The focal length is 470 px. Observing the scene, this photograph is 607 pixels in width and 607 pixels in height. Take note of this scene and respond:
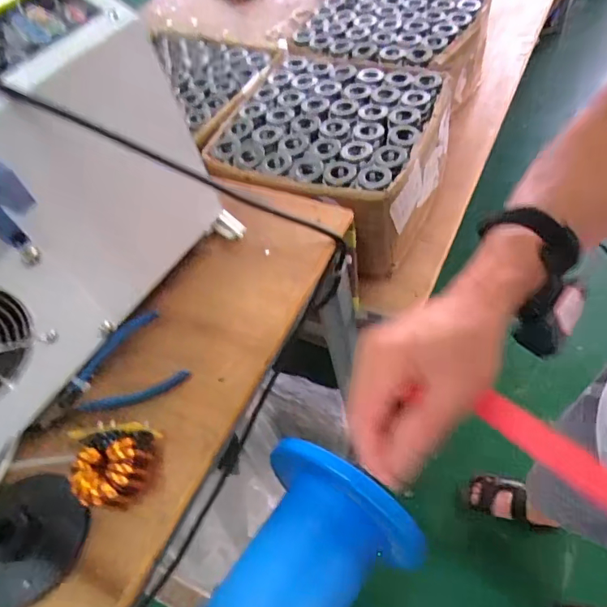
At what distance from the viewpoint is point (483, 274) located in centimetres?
28.7

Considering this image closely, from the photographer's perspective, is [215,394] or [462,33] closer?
[215,394]

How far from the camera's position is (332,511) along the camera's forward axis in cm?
41.9

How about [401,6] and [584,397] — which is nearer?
[584,397]

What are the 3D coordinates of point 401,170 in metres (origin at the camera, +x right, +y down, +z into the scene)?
(0.141, -0.184, 0.646)

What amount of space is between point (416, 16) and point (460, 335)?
0.90 meters

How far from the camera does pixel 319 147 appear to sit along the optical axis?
69.8cm

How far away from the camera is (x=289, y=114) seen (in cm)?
76.9

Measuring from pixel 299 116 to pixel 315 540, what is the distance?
618mm

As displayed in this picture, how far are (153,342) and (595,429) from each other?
0.52m

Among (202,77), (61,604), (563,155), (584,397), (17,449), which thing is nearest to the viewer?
(563,155)

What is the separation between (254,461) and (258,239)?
0.76 m

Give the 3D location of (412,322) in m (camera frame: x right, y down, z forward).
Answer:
(0.066, 0.011, 0.270)

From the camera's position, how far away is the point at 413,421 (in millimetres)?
253

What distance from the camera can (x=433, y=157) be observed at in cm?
72.6

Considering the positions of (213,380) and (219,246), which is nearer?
(213,380)

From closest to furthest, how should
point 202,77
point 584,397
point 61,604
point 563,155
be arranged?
point 563,155
point 61,604
point 584,397
point 202,77

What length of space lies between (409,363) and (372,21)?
0.91 m

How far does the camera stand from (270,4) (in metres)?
1.59

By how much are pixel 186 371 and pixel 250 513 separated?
2.454 feet

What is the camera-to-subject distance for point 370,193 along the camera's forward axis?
0.62 meters

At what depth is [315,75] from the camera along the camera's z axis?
0.83 m

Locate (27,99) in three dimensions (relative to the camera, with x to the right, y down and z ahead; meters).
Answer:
(-0.190, -0.143, 0.356)
